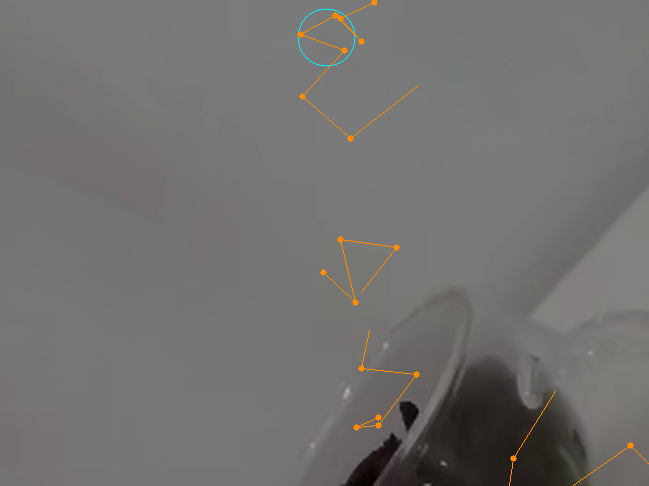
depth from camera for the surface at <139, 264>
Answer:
22.6 in.
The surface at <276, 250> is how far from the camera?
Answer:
22.3 in.
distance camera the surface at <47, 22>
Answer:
21.0 in.
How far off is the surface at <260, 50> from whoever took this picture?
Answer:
21.0 in.
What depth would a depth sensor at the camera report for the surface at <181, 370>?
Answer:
23.3 in.
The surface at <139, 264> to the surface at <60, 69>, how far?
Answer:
3.3 in.
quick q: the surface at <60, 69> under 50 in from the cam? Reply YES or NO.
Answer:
YES.
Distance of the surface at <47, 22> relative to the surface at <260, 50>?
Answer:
3.1 in.
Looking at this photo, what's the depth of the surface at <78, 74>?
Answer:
21.3 in.
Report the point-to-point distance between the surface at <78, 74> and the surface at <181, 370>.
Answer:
5.2 in.
